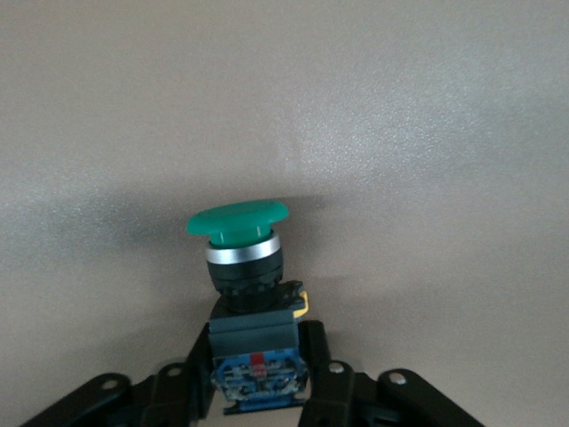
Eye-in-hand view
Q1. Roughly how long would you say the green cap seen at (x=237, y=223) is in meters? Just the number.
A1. 0.036

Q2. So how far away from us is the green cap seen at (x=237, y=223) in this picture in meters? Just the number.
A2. 0.122

